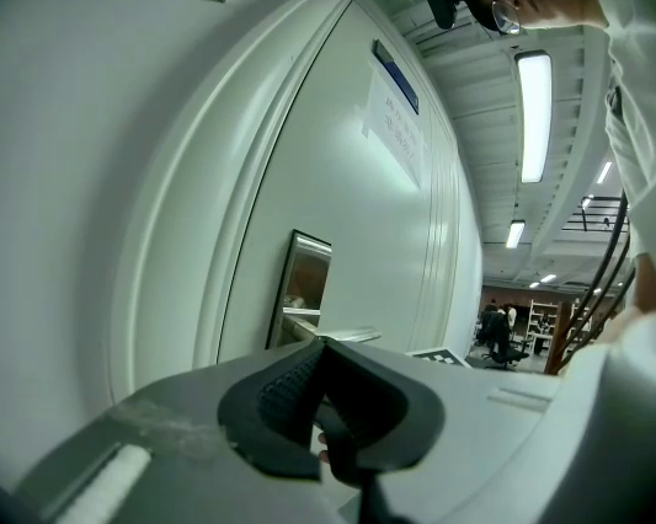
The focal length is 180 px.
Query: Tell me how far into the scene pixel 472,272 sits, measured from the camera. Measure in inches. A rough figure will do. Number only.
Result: 63
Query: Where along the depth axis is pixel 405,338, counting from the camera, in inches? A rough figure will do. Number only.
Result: 21
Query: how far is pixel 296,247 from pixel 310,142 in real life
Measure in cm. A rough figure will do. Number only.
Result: 16
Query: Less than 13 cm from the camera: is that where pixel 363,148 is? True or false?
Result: false
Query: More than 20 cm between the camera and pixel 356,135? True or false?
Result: true
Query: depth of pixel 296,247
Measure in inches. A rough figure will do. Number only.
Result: 9
